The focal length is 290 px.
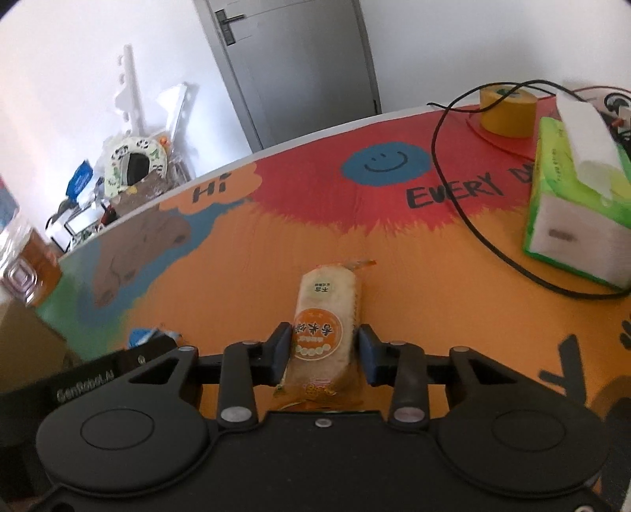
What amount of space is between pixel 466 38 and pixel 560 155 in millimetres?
895

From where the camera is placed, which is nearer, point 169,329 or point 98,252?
point 169,329

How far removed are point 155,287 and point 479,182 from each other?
32.4 cm

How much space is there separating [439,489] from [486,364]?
0.169 ft

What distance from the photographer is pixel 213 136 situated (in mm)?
1601

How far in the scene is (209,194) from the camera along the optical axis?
344 millimetres

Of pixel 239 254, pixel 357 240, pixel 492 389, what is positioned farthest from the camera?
pixel 239 254

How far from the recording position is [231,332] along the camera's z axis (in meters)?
0.20

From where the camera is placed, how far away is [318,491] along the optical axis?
0.120 feet

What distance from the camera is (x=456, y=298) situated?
0.17 m

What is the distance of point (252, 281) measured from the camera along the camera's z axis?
225mm

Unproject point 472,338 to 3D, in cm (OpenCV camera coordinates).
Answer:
(8.6, 4.6, 15.2)

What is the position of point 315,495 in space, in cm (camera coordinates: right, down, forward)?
(-0.1, 3.8, 3.6)

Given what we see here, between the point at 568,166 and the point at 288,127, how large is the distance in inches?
70.20

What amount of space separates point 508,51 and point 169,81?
163.8cm

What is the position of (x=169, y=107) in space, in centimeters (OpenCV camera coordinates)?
(-87.8, -86.5, 133.8)

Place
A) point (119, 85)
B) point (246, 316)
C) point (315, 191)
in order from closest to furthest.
point (246, 316) → point (315, 191) → point (119, 85)

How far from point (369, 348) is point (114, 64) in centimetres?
192.1

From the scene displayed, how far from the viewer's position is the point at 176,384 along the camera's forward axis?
0.216 ft

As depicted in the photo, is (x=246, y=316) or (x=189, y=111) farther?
(x=189, y=111)

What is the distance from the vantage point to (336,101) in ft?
5.39

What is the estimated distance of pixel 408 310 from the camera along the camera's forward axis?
176 mm

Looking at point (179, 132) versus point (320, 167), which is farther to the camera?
point (179, 132)
